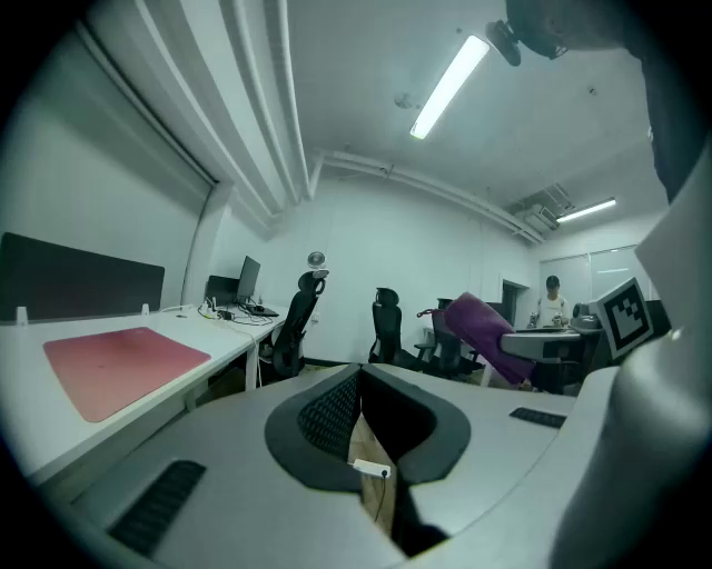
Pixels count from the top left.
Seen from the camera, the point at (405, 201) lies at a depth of 2.64m.
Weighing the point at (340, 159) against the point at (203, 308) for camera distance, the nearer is the point at (203, 308).
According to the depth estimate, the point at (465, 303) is 0.20m from the camera.
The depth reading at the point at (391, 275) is 2.47m.
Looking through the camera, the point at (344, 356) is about 2.22m away.
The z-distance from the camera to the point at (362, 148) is 2.15m.
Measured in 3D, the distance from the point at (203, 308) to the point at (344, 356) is 1.81m.
